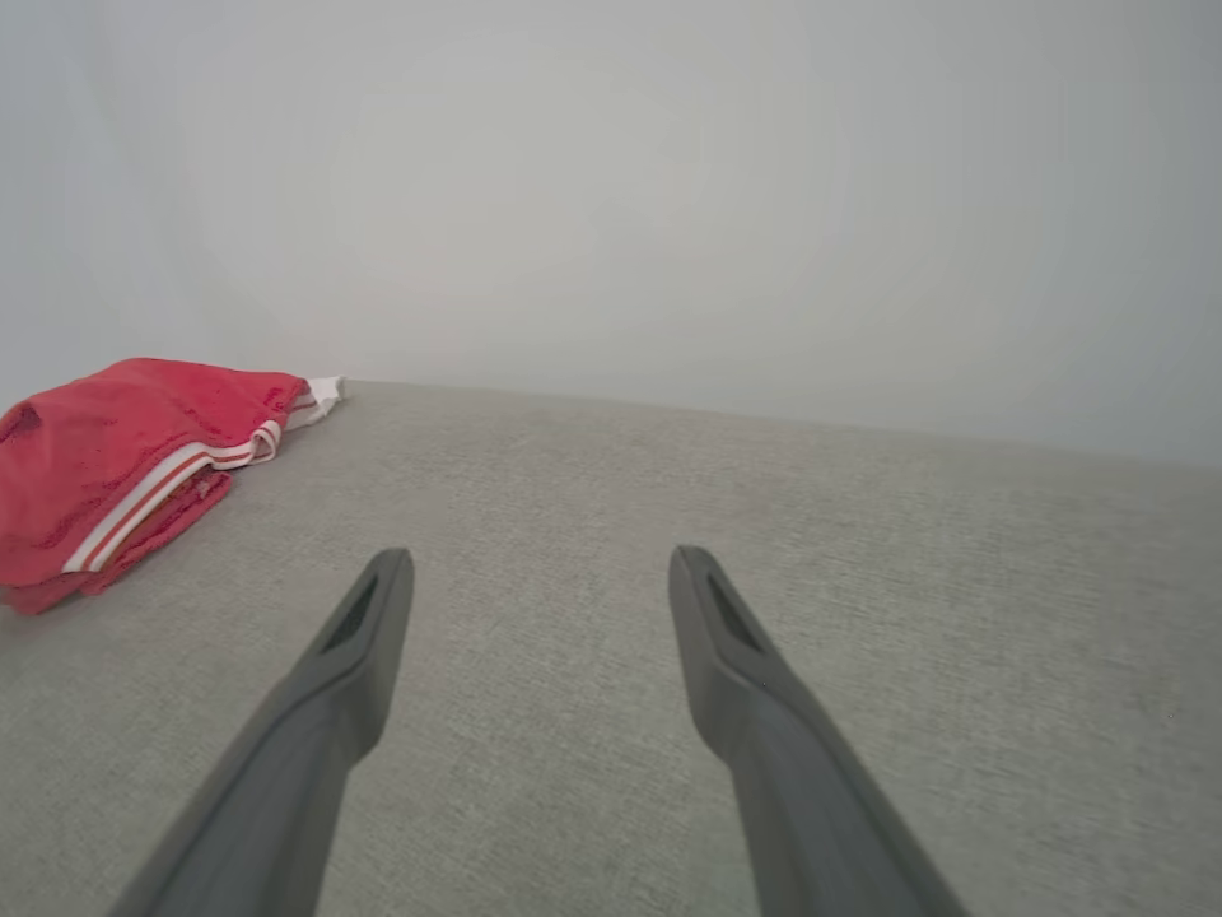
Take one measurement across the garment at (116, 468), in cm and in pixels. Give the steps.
Physical size ~ 9.9 cm
Opposite edges: (57, 387), (168, 540)
Size in pixels = sqrt((168 - 57)**2 + (540 - 387)**2) = 189 px
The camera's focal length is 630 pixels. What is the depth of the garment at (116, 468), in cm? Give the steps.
Distance = focal length * physical size / size in pixels = 630 * 9.9 / 189 = 33.0 cm
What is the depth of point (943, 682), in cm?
19.6
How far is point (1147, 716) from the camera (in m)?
0.175
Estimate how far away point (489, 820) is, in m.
0.187
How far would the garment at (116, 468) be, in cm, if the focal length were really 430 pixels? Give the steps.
Distance = focal length * physical size / size in pixels = 430 * 9.9 / 189 = 22.5 cm
